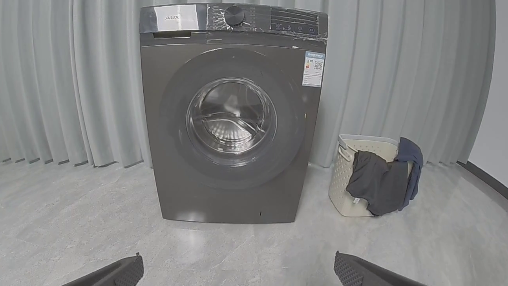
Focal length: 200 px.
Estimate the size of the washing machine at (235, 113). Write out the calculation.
Physical size: about 58.7 cm
Endpoints: (145, 111), (316, 115)
Size in pixels = sqrt((316 - 145)^2 + (115 - 111)^2) = 171 px
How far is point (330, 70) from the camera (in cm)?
113.4
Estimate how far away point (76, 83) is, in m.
1.015
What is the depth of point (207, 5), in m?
0.519
